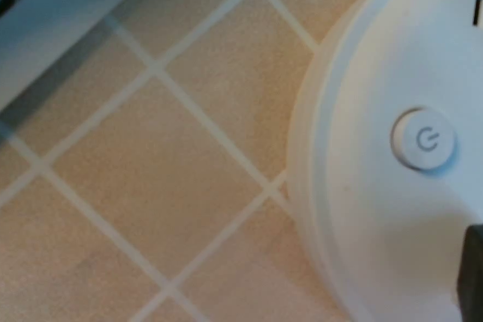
How wide does the hand have to open to take the round power button?
0.6 inches
Give me the depth of the round power button.
a. 1.5 inches b. 4.8 inches c. 2.6 inches
b
